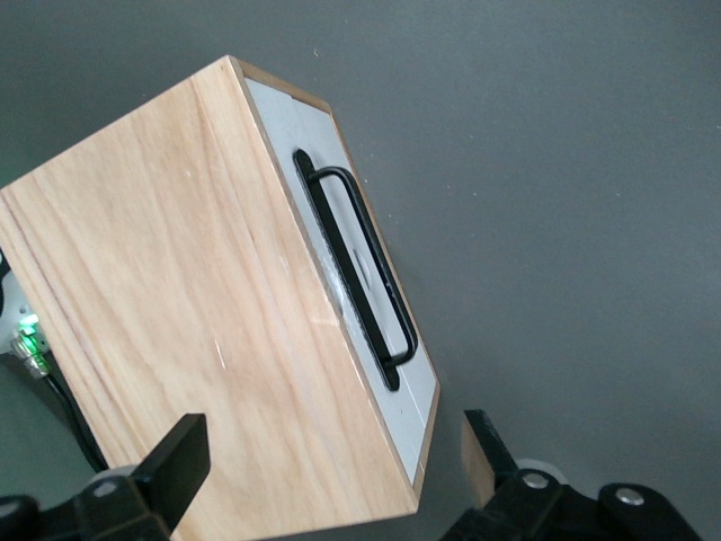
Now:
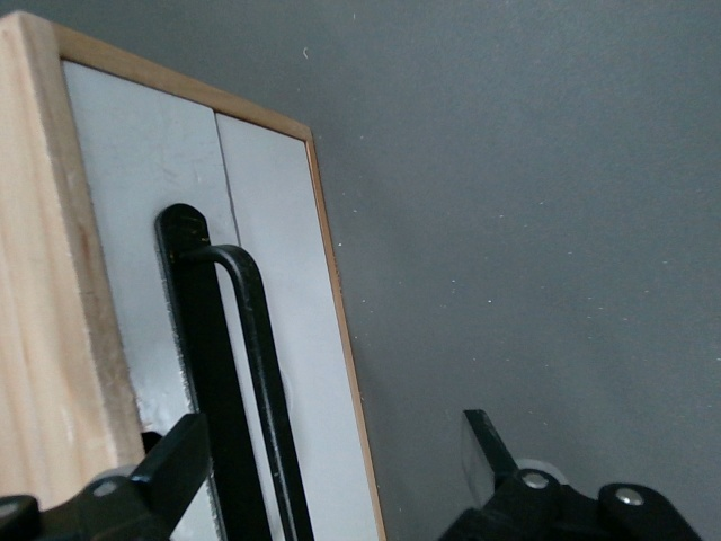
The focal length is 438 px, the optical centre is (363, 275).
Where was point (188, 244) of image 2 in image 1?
[309, 170]
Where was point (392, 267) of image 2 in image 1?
[406, 188]
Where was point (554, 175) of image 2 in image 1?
[499, 102]
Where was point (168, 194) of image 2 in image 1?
[292, 145]
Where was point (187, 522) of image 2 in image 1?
[347, 316]
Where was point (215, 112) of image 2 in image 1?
[292, 97]
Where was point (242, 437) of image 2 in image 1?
[356, 283]
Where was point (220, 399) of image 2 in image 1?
[342, 258]
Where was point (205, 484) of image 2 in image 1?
[347, 302]
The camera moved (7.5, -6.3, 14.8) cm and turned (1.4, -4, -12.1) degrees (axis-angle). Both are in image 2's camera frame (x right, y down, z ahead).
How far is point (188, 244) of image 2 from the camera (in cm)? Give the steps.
In image 1: (309, 170)
Lens distortion: small
With the camera's turn undone = (309, 170) rotated by (-1.4, 4, 12.1) degrees = (362, 176)
Shift in x = 362 - 188 = 174 px
Pixels from centre = 362 - 363 = -1 px
Depth = (focal length * move right - pixels from centre * move ahead) / shift = (438 * 7.5 - (-1) * 14.8) / 174 = (3285 - (-14.8)) / 174 = 3299.8 / 174 = 19.0 cm
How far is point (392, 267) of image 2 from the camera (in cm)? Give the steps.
In image 1: (406, 188)
Lens distortion: small
With the camera's turn undone = (406, 188) rotated by (-1.4, 4, 12.1) degrees = (453, 212)
Shift in x = 453 - 392 = 61 px
Pixels from centre = 453 - 363 = 90 px
Depth = (focal length * move right - pixels from centre * move ahead) / shift = (438 * 7.5 - 90 * 14.8) / 61 = (3285 - 1332) / 61 = 1953 / 61 = 32.0 cm
